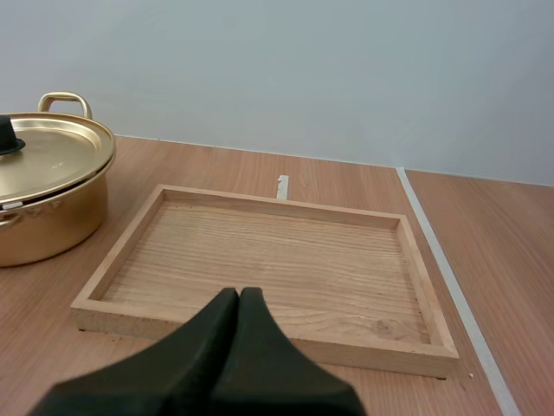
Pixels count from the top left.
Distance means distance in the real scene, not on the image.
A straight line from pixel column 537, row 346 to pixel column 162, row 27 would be 49.1 centimetres long.
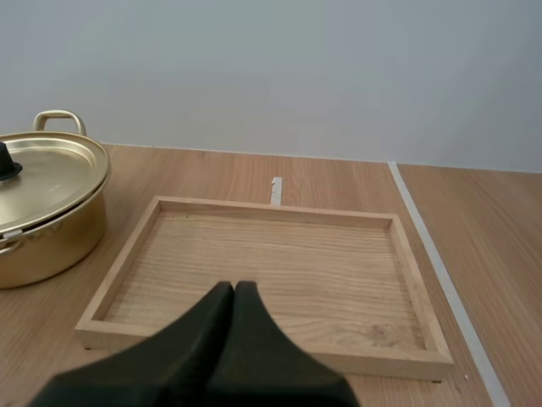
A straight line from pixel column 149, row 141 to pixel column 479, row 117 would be 45.7 centimetres long.
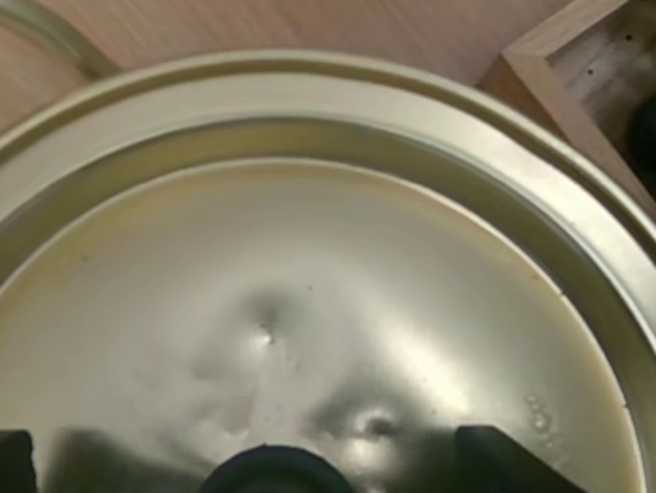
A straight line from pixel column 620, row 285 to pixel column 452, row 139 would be 4.0 centimetres long.
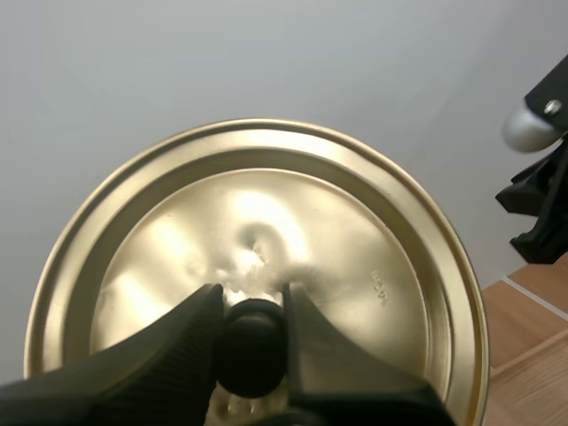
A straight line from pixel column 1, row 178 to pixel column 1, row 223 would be 5.2 centimetres long.
